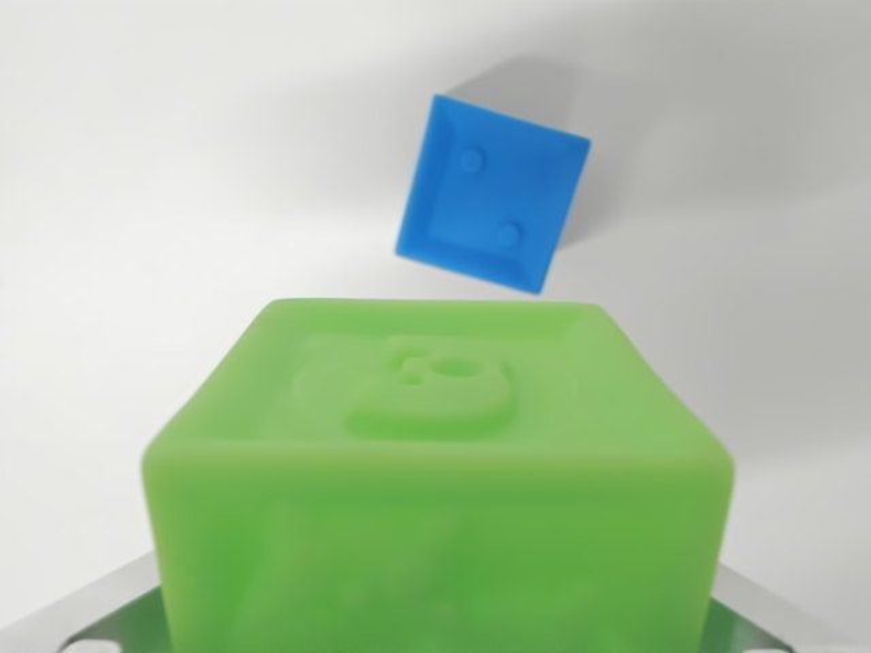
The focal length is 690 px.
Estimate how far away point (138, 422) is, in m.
0.313
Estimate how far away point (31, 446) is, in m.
0.316
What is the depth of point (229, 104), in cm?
27.3
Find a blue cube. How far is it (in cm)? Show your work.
Location: (497, 176)
Endpoints: (467, 274), (513, 117)
Size in the image = √((513 - 467)² + (274 - 117)²) = 164 px
Physical size ≈ 5.4 cm
Distance from the camera = focal length · physical size / size in the image = 690 · 5.4 / 164 = 22.7 cm
